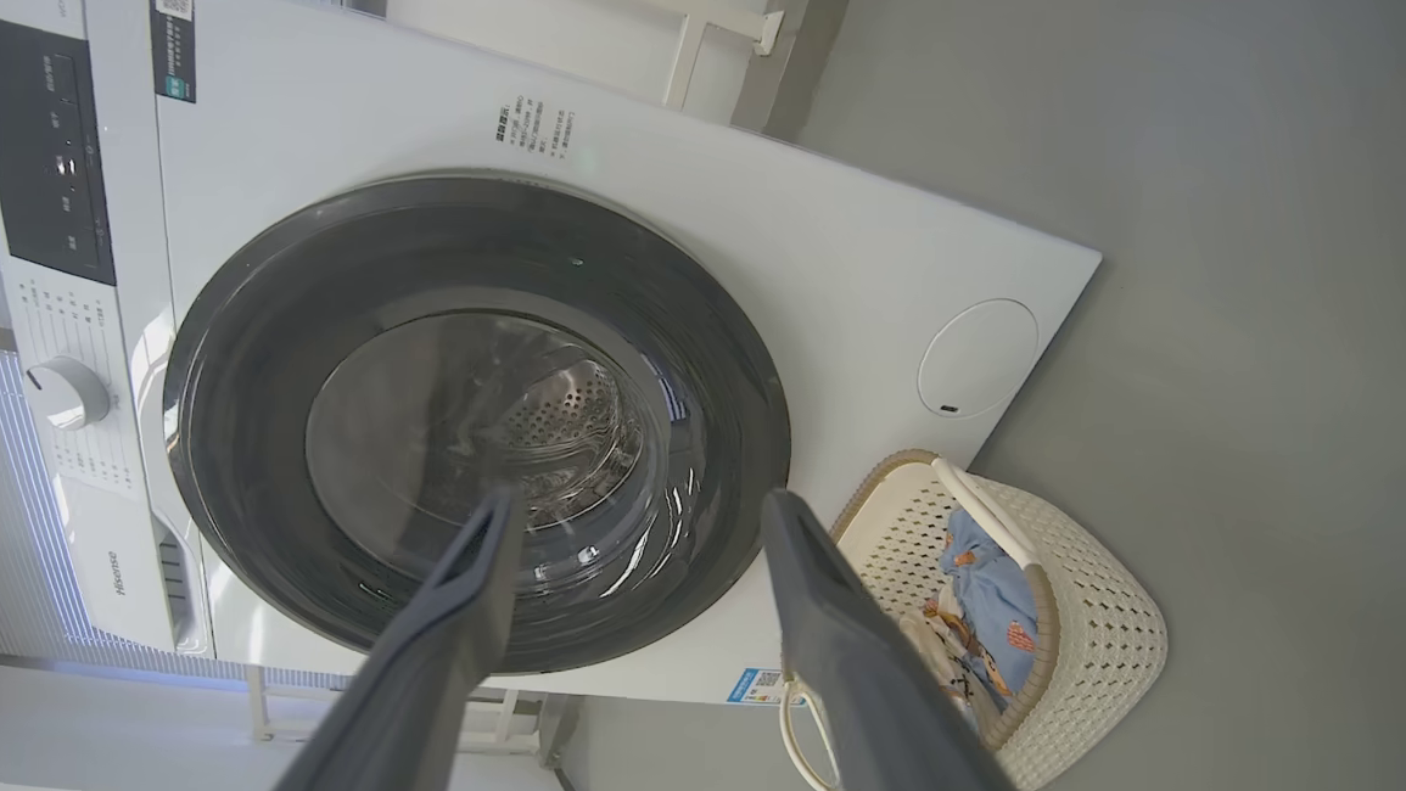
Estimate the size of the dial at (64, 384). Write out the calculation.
Physical size ~ 5.2 cm
Endpoints: (54, 358), (81, 427)
Apparent size = sqrt((81 - 54)**2 + (427 - 358)**2) = 74 px
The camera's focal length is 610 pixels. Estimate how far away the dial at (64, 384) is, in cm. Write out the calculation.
Distance from the camera = focal length * physical size / apparent size = 610 * 5.2 / 74 = 42.9 cm
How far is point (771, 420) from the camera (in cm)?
44.6
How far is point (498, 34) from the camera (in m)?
1.070
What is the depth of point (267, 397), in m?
0.425
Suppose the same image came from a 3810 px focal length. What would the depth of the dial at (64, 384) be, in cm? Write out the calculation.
Distance from the camera = focal length * physical size / apparent size = 3810 * 5.2 / 74 = 267.7 cm
